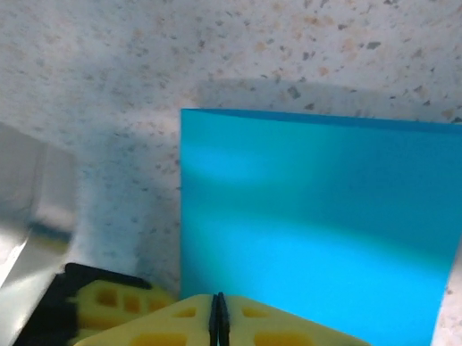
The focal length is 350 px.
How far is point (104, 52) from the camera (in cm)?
17.1
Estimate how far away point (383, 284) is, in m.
0.111
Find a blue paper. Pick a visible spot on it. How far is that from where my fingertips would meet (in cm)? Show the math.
Where the fingertips would meet: at (218, 311), depth ~ 9.3 cm
Blue paper: at (325, 218), depth ~ 11.6 cm
Forward = object depth - fingertip depth = 11.6 - 9.3 = 2.3 cm
Right of the fingertips ~ 3.6 cm
Down from the fingertips ~ -2.2 cm
Total distance = sqrt(forward**2 + right**2 + down**2) = sqrt(2.3**2 + 3.6**2 + (-2.2)**2) = 4.8 cm
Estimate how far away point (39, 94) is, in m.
0.204
